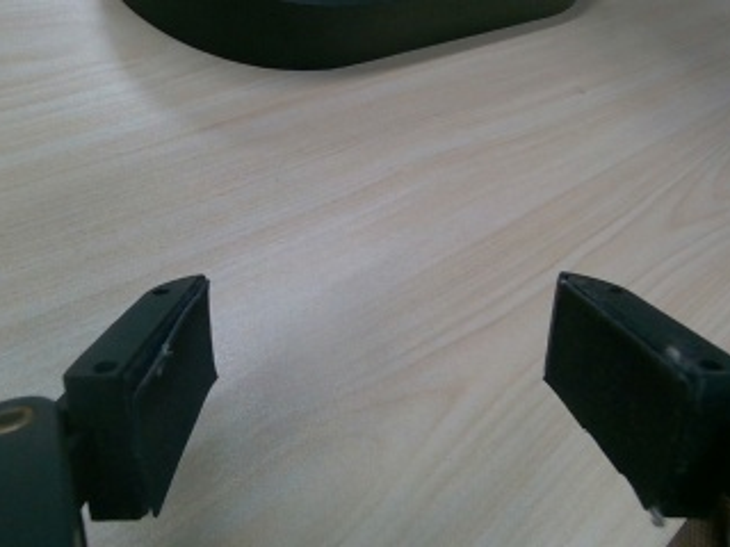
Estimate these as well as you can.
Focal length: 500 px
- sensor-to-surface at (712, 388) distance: 7 cm.
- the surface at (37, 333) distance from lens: 12 cm.
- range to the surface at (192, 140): 17 cm.
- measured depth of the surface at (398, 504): 13 cm.
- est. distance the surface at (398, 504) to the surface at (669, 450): 8 cm.
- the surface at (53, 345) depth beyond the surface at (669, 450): 5 cm.
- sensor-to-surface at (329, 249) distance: 17 cm.
